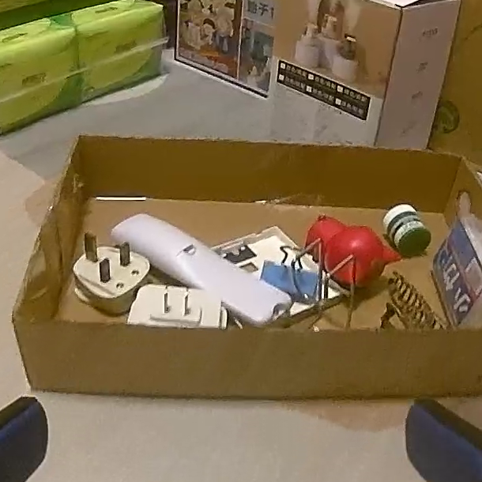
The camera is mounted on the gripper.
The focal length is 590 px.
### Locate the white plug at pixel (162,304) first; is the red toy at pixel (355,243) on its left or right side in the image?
Right

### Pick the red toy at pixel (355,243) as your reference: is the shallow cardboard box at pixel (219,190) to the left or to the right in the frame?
Left

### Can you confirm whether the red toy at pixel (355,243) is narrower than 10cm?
Yep

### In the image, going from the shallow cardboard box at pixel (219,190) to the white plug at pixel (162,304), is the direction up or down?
Down

